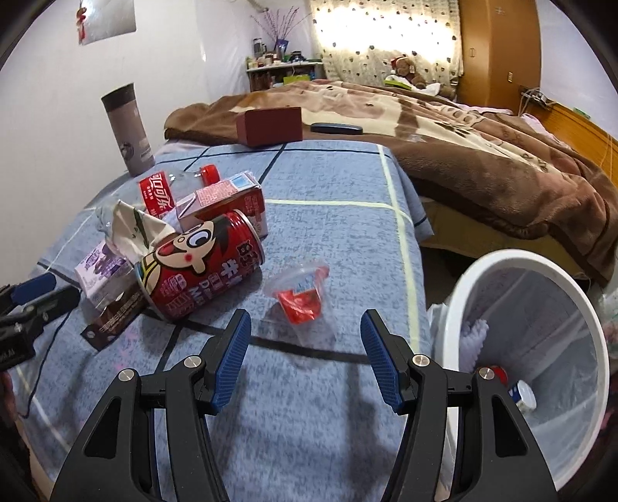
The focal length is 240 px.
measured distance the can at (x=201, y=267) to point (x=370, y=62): 2.649 meters.
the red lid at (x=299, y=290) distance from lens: 0.136 meters.
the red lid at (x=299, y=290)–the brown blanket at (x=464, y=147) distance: 0.584 meters.
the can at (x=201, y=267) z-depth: 0.137 meters.
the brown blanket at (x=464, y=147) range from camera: 0.445 meters.
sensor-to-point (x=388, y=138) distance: 0.520 meters.
